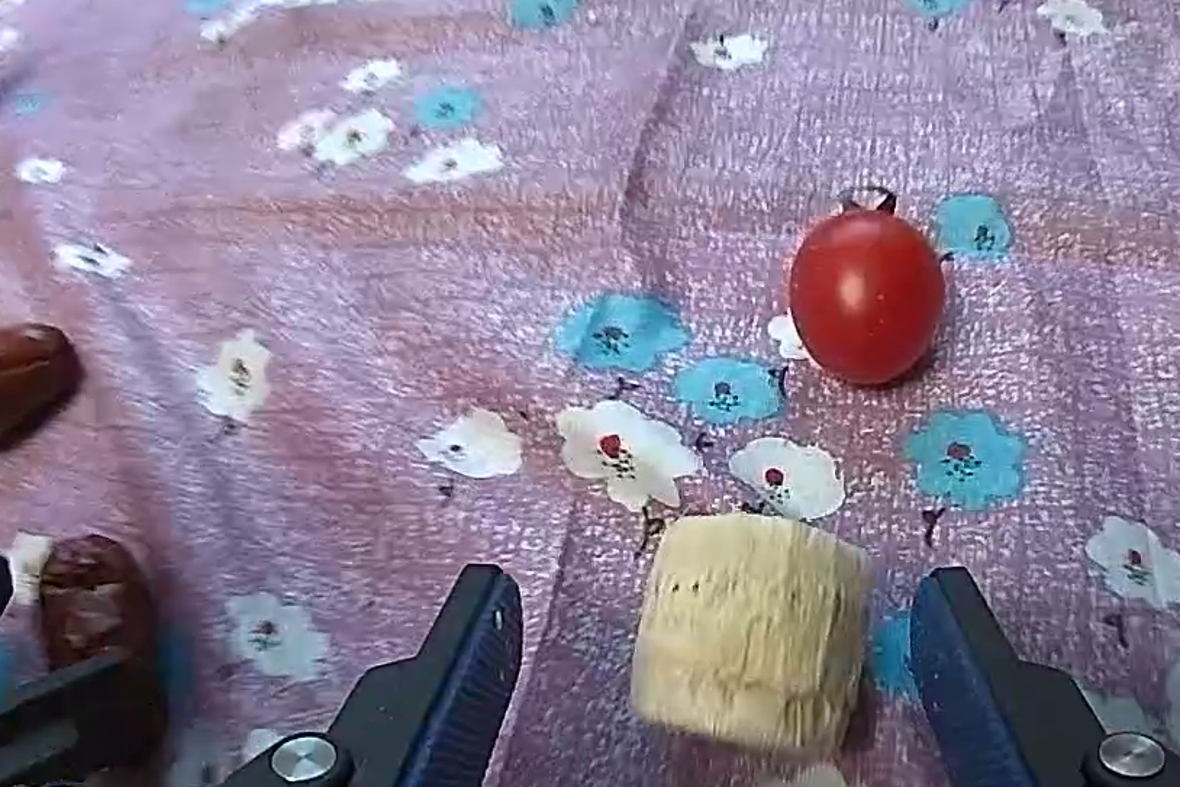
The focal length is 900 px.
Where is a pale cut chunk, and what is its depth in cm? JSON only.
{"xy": [750, 632], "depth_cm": 11.2}
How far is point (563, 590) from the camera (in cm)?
14.8
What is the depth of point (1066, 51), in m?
0.235
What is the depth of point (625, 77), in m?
0.243
